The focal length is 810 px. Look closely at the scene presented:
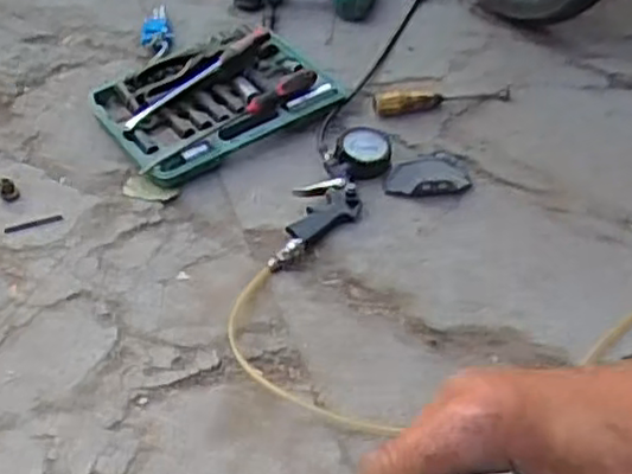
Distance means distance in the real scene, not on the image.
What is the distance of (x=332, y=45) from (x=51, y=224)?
549 mm

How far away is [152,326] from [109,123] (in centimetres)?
37.8

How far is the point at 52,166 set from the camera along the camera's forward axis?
1.129 m

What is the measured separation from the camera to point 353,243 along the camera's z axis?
1008 mm

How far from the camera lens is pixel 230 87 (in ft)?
3.895

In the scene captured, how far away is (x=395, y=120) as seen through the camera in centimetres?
117.1

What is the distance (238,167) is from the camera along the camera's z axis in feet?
3.614

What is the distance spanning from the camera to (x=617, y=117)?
1.167 m

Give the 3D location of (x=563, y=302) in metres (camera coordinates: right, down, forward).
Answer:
(0.266, 0.071, 0.937)

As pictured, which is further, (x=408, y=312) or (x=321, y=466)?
(x=408, y=312)

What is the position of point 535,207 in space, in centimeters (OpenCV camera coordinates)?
(26.5, -3.7, 104.8)

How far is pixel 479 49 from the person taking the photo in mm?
1316

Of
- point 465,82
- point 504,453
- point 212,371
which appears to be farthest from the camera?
point 465,82

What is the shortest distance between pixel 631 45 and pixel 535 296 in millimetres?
533

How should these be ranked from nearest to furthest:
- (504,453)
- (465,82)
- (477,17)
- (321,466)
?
1. (504,453)
2. (321,466)
3. (465,82)
4. (477,17)

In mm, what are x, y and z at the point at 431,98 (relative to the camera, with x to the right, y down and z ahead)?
(163, -201, 1207)

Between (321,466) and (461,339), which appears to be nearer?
(321,466)

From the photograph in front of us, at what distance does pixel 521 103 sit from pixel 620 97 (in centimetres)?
13.2

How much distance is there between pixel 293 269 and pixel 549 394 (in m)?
0.688

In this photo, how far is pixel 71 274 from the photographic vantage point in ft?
3.197

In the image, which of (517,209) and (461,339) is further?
(517,209)

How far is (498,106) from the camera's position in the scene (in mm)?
1201

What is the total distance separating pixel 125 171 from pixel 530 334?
22.20 inches
